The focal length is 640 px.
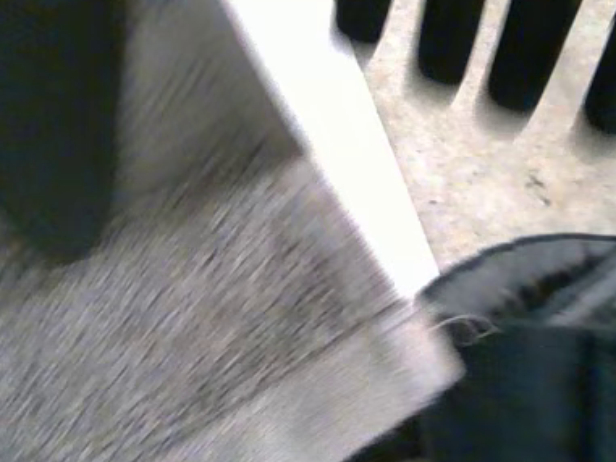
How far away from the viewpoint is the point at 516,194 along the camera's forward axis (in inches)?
20.86

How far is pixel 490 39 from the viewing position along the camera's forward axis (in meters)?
0.510

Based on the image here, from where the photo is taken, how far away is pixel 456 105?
20.94 inches

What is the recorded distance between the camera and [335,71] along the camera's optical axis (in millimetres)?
488

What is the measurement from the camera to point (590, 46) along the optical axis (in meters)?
0.481

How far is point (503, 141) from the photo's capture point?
524 mm

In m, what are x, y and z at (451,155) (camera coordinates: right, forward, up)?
(0.125, 0.543, 0.065)

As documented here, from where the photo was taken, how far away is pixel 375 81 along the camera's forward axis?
552 millimetres

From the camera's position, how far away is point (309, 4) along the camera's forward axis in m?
0.483

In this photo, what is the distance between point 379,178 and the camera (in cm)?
50.1
